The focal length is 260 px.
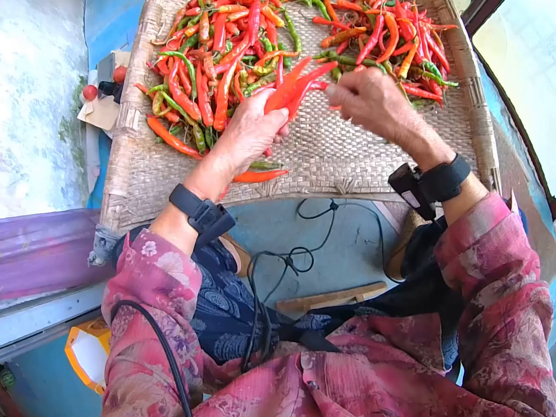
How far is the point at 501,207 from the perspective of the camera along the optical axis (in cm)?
19.5

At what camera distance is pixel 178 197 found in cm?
27.1

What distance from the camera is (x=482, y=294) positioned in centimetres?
19.4

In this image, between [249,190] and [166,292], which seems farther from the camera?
[249,190]

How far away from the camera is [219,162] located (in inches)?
10.60

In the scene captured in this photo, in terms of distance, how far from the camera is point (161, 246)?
0.845ft

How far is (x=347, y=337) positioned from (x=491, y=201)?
255mm

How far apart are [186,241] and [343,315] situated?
261 mm

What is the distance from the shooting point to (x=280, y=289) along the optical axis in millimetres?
740

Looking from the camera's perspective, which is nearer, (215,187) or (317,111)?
(215,187)

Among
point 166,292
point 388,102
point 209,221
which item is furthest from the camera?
point 209,221

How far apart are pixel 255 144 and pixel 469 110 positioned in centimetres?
36.1

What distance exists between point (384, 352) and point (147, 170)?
17.67 inches

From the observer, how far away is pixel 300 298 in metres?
0.719

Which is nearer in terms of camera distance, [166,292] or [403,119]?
[403,119]

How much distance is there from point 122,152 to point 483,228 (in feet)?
1.579

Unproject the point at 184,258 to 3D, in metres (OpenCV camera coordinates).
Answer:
(-0.104, 0.055, 0.274)

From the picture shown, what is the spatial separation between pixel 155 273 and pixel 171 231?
4.9 centimetres

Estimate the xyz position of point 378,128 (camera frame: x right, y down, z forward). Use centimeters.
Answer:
(9.8, -7.9, 23.8)

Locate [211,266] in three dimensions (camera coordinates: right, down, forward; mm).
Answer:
(-106, 92, 400)

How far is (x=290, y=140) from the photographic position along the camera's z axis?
16.05 inches

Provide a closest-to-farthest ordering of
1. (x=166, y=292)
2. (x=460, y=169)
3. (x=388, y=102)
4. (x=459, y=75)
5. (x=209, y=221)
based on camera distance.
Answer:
(x=460, y=169) < (x=388, y=102) < (x=166, y=292) < (x=209, y=221) < (x=459, y=75)

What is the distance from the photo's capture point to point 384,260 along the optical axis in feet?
2.230
